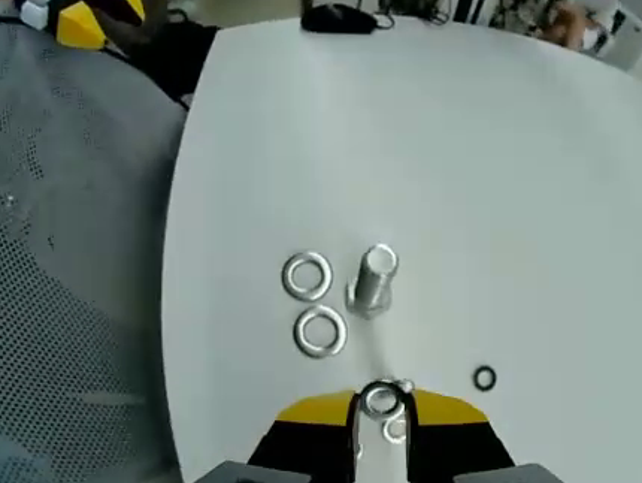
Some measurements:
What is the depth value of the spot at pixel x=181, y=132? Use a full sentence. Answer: In camera coordinates, the spot at pixel x=181, y=132 has a depth of 318 millimeters.
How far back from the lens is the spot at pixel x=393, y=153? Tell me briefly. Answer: The depth of the spot at pixel x=393, y=153 is 278 millimeters.
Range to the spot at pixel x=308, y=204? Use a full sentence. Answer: From the lens, the spot at pixel x=308, y=204 is about 256 millimeters away.
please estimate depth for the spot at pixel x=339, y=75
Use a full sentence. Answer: Measured from the camera, the spot at pixel x=339, y=75 is 337 millimeters away.
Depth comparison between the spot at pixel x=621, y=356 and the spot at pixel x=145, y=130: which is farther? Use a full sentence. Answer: Measured from the camera, the farther of the spot at pixel x=621, y=356 and the spot at pixel x=145, y=130 is the spot at pixel x=145, y=130.
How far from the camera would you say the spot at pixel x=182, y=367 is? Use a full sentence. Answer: The camera is separated from the spot at pixel x=182, y=367 by 201 millimeters.
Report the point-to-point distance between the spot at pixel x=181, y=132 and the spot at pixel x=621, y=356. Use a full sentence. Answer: The 3D distance between the spot at pixel x=181, y=132 and the spot at pixel x=621, y=356 comes to 511 millimeters.
